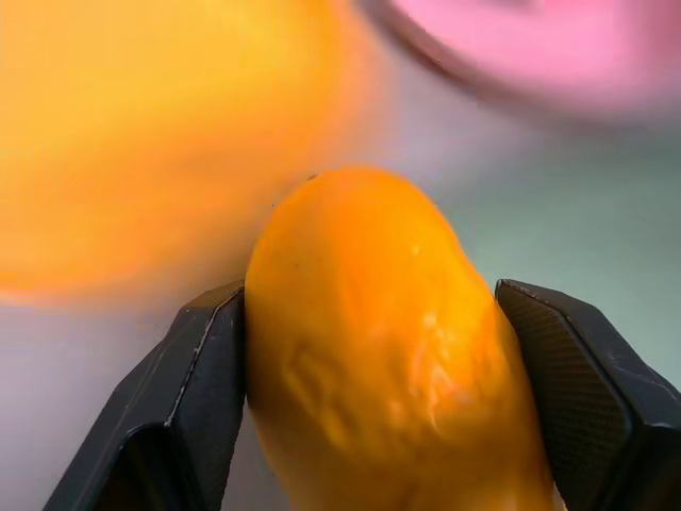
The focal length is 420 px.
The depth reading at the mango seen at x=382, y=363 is seven centimetres.
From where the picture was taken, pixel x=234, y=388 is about eight centimetres away.
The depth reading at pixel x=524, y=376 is eight centimetres.
